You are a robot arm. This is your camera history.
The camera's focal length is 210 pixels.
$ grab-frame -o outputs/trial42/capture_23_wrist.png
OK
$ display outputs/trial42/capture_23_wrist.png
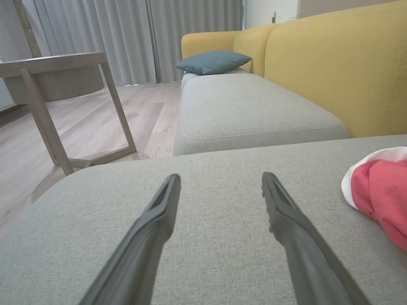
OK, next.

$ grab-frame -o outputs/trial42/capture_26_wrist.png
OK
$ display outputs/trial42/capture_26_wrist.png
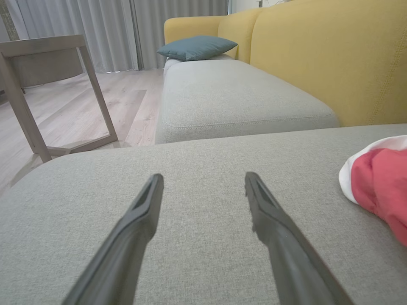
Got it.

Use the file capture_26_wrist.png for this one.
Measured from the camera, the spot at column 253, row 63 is 145.5 cm away.
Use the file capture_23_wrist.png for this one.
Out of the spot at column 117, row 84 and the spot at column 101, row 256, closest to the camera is the spot at column 101, row 256.
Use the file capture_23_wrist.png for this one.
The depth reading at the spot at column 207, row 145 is 61.2 cm.
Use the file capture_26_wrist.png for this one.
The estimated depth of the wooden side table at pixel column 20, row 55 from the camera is 68.8 cm.
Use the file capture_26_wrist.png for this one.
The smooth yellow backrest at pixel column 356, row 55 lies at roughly 60.3 cm from the camera.
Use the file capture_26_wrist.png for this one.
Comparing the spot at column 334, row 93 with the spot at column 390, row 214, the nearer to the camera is the spot at column 390, row 214.
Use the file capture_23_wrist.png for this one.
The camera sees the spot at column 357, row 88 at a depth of 63.1 cm.
